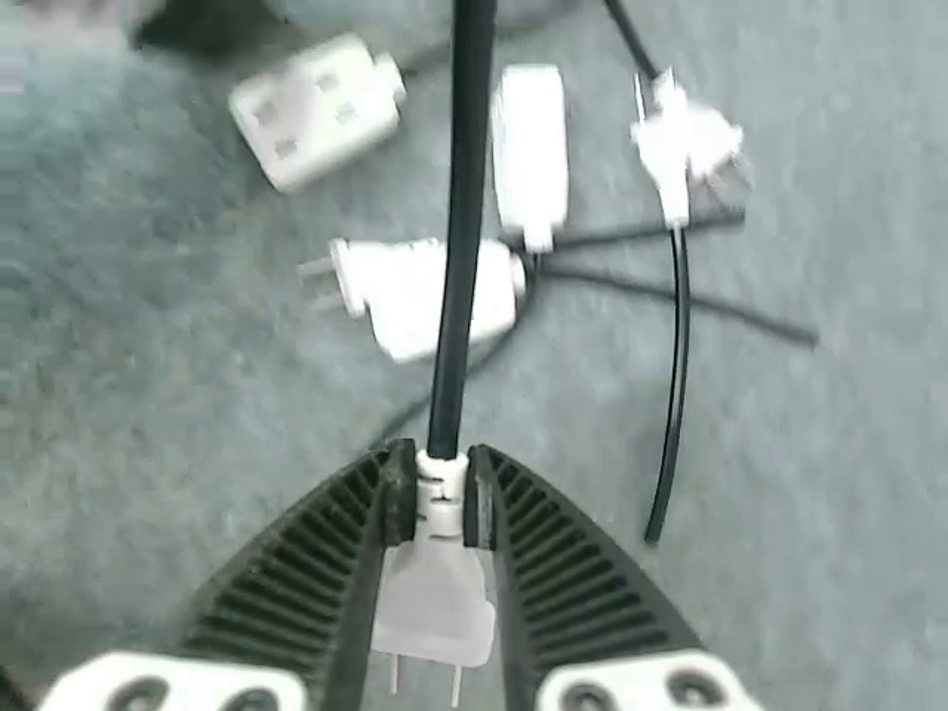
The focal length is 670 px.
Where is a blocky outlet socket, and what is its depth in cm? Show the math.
Location: (319, 111)
Edges: (249, 146), (398, 67)
Span in pixels = sqrt((398 - 249)^2 + (146 - 67)^2) = 169 px
Actual span: about 6.3 cm
Depth = focal length * actual span / span in pixels = 670 * 6.3 / 169 = 25.0 cm
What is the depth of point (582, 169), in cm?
27.3
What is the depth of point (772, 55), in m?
0.29
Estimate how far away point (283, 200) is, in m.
0.25
